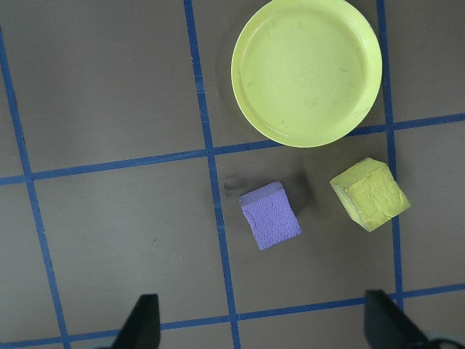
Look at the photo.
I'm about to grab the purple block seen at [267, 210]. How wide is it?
around 52 mm
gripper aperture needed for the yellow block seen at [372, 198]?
around 72 mm
